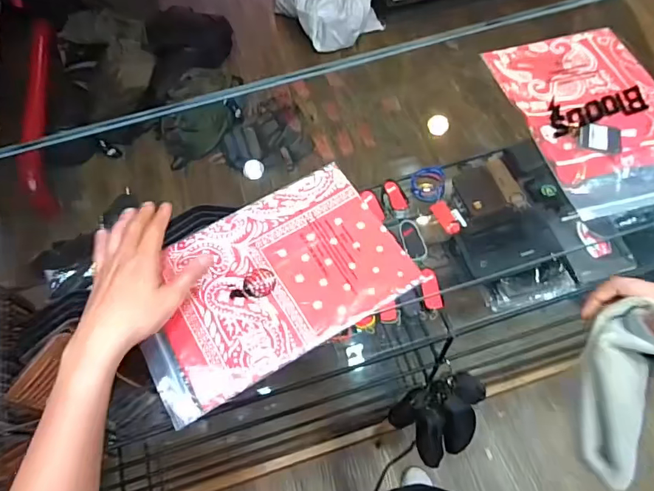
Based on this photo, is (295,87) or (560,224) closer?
(560,224)

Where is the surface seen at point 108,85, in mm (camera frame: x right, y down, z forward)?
(-905, -661, 1887)

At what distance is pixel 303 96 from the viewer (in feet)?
6.91

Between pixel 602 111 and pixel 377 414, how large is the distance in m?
1.10

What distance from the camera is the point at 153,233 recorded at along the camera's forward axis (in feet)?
1.56

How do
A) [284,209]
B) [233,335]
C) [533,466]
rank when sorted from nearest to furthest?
[233,335]
[284,209]
[533,466]

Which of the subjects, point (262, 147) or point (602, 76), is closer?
point (602, 76)

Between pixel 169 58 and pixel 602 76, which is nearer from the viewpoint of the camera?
pixel 602 76

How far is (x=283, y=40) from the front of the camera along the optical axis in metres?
2.58

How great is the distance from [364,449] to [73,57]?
2352 mm

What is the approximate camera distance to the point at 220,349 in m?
0.48

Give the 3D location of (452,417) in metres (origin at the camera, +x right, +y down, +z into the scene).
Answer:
(0.276, 0.378, 1.001)

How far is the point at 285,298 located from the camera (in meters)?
0.51

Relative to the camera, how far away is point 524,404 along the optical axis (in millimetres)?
1489

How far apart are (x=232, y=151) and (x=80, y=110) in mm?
847

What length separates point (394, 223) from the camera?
0.85m

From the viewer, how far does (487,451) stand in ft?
4.73

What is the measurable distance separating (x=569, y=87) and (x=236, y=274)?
519 mm

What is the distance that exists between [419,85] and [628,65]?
5.177ft

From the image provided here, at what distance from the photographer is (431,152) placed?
84.31 inches

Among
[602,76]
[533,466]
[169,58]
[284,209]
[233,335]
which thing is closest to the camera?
[233,335]

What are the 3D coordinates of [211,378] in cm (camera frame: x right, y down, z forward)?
(-11.9, 13.8, 46.9)

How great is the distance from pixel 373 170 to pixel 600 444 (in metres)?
1.90
